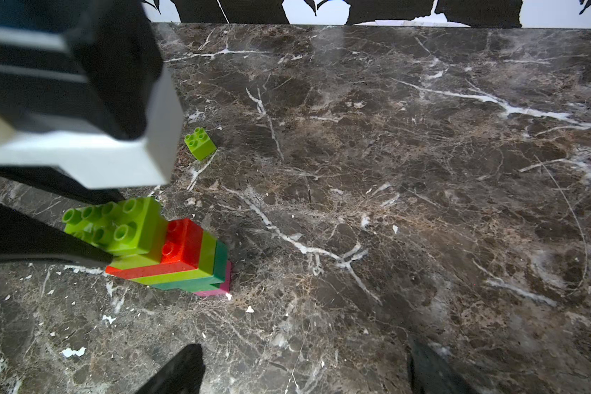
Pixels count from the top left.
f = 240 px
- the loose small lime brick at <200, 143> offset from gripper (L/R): 14.7 centimetres to the left
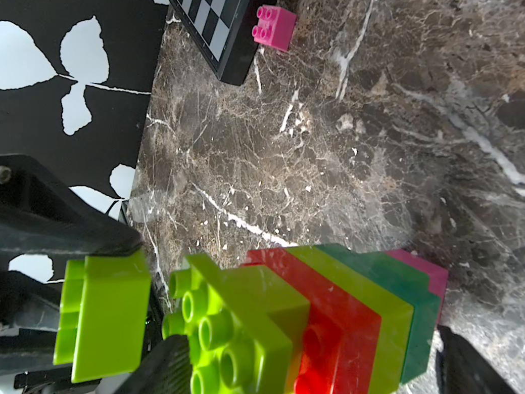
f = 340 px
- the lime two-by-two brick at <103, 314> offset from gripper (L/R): 6.8 centimetres to the left
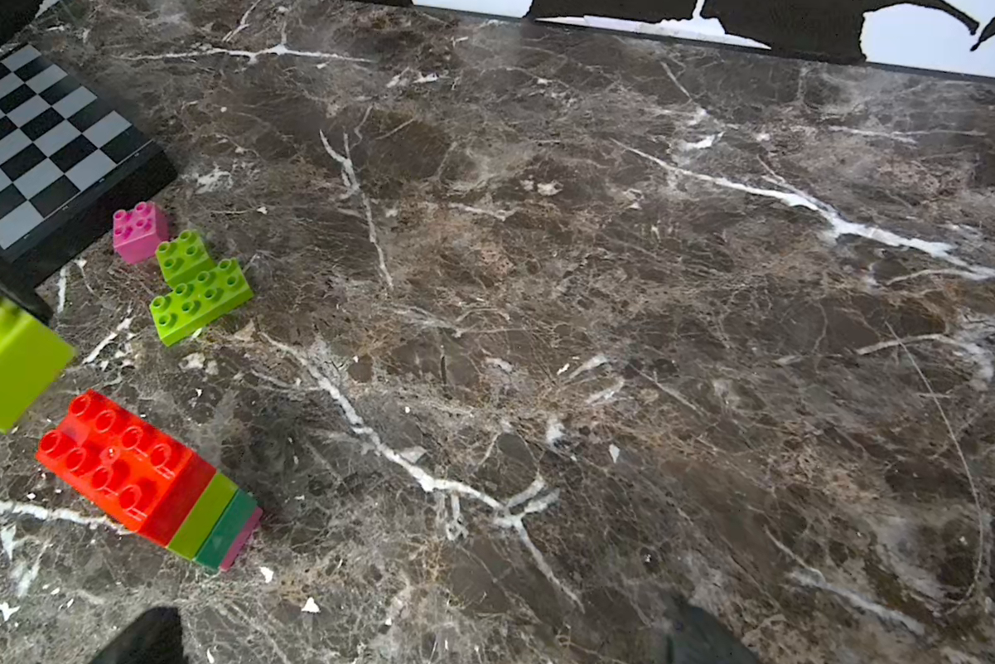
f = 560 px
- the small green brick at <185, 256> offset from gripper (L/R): 15.9 centimetres to the left
